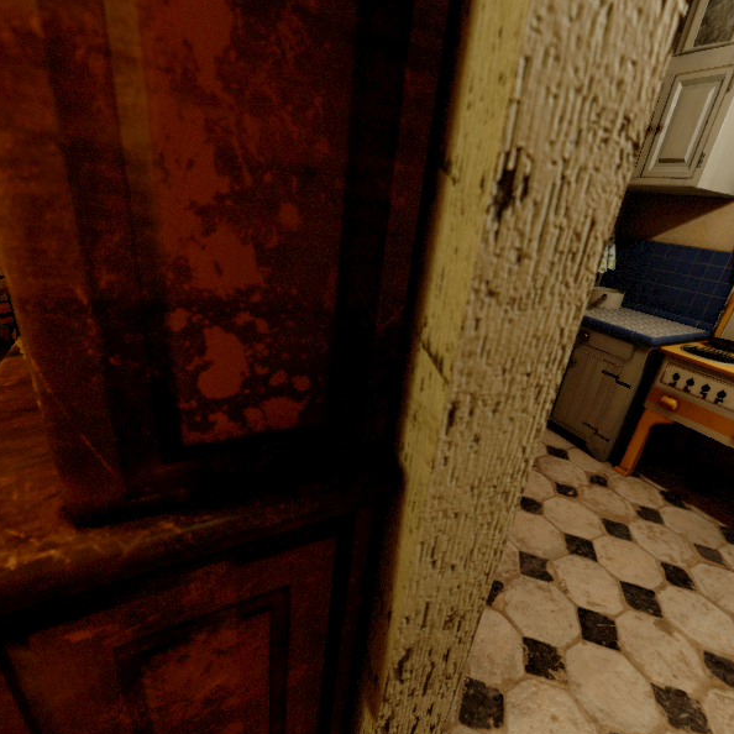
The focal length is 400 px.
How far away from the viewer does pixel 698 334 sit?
2.28m

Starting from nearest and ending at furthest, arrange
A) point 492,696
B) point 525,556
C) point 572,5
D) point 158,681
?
point 572,5 → point 158,681 → point 492,696 → point 525,556

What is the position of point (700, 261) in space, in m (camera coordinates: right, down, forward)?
(2.01, -0.64, 2.39)

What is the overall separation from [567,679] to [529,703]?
171mm

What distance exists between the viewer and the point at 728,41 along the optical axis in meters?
1.84

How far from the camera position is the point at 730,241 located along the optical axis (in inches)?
89.8

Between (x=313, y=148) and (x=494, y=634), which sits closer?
(x=313, y=148)

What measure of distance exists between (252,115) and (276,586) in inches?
24.5

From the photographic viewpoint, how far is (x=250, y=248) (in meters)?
0.41

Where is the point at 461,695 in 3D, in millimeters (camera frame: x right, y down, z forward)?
(285, 988, 1172)

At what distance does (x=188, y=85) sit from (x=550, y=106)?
1.11ft

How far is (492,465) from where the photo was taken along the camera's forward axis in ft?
2.00

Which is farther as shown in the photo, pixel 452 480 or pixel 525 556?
pixel 525 556

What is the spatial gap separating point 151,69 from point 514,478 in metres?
0.68

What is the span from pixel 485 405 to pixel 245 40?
469 mm

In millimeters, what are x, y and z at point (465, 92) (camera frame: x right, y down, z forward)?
(104, -290, 422)

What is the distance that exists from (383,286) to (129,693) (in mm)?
675

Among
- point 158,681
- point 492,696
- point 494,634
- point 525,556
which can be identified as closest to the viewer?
point 158,681

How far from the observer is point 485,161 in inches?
16.0

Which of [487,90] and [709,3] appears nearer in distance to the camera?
[487,90]

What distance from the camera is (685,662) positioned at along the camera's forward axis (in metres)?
1.33

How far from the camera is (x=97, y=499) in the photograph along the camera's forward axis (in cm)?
44

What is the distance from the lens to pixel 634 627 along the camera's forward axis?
1432 mm
